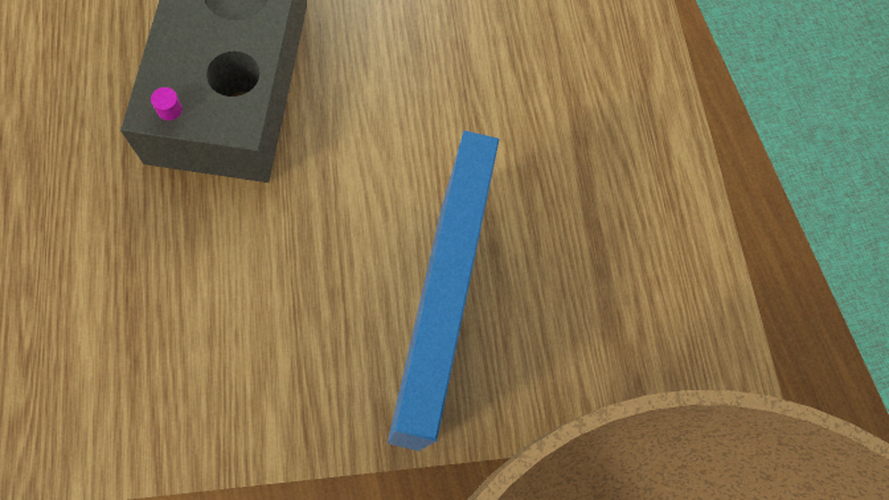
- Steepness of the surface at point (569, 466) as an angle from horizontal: 57 degrees
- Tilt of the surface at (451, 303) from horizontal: 0 degrees
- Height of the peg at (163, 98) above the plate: 0.009 m
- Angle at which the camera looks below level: 69 degrees
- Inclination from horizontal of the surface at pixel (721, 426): 78 degrees
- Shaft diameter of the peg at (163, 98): 0.011 m
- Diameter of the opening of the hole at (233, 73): 0.024 m
